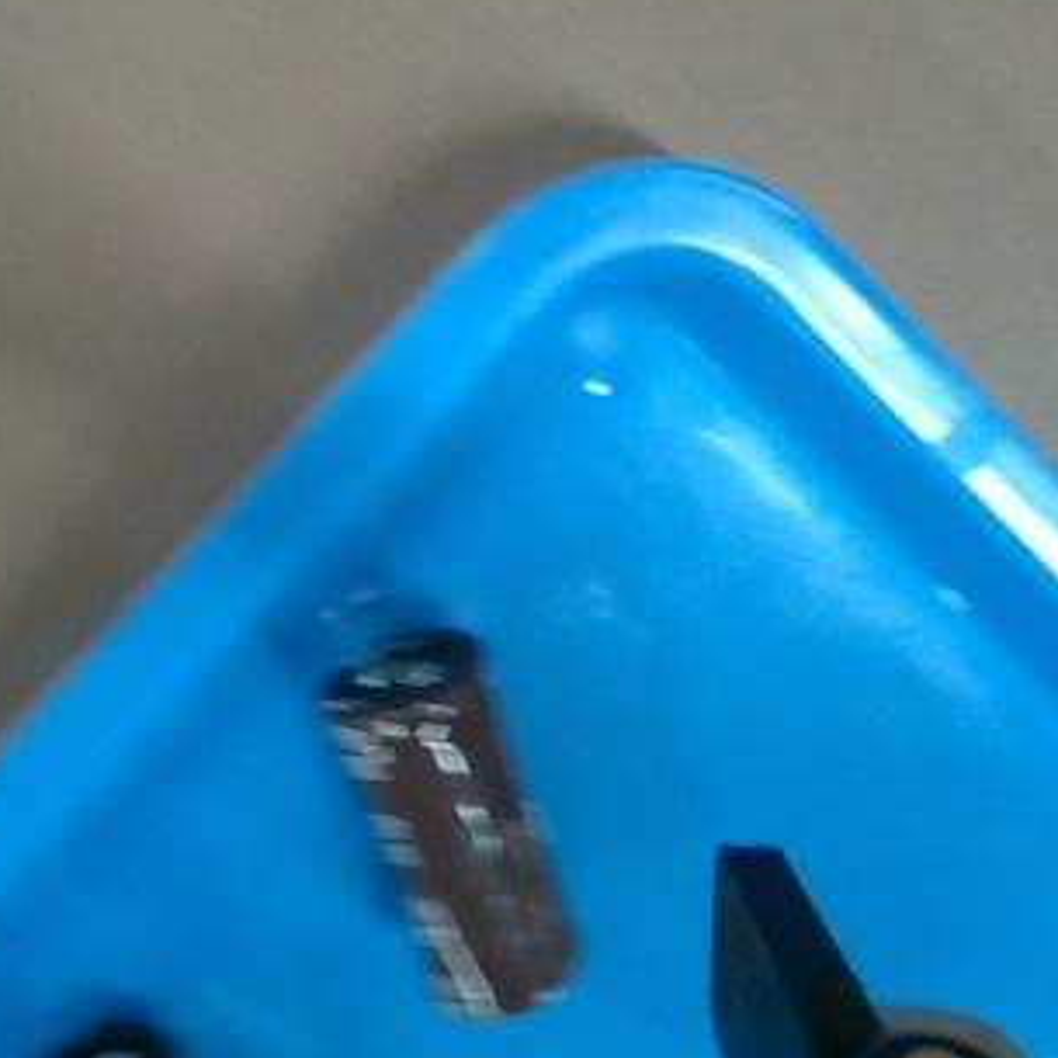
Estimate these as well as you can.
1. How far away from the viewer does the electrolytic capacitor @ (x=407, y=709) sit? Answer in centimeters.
21.6 centimeters
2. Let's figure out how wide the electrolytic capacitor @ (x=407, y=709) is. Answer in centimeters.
2.5 centimeters
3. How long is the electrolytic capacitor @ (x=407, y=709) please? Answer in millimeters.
65 millimeters
